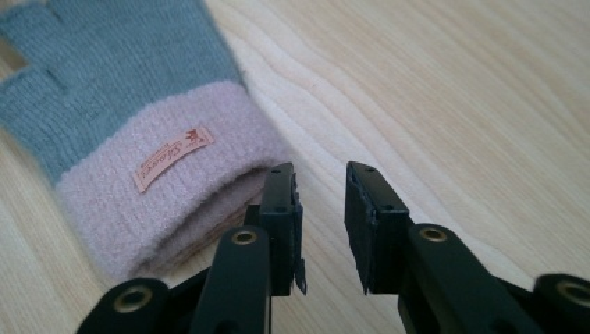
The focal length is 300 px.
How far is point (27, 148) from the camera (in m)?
0.134
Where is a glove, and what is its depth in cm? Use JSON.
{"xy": [139, 124], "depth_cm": 11.8}
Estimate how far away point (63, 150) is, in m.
0.135
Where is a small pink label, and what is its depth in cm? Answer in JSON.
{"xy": [195, 138], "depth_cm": 11.3}
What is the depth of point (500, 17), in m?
0.206
